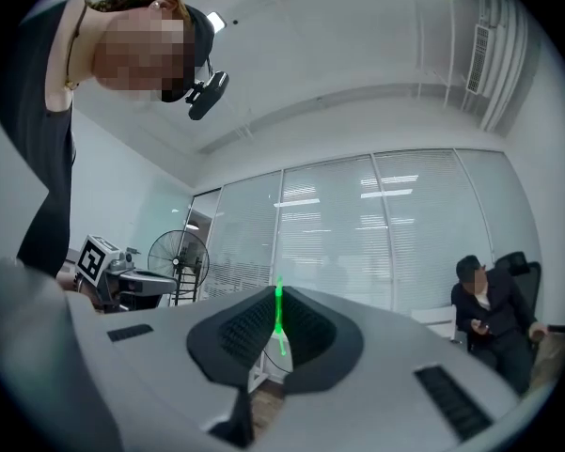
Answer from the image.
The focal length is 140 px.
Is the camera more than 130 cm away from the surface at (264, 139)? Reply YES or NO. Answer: YES
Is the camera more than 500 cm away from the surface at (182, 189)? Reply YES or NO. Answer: NO
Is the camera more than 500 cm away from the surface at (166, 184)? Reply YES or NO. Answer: NO
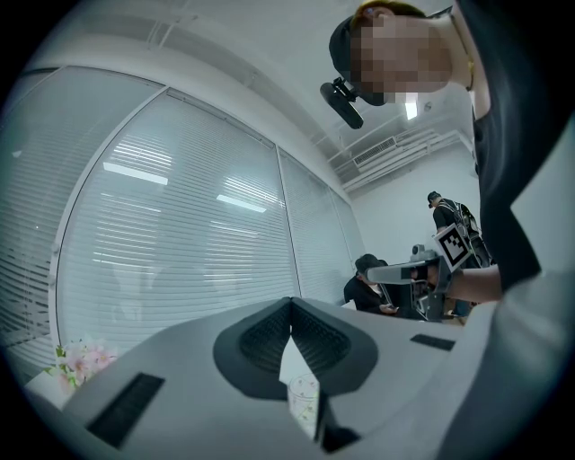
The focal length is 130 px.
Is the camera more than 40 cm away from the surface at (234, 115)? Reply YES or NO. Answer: YES
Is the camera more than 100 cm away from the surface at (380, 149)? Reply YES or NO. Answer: YES
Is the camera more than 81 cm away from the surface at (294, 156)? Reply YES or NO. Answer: YES
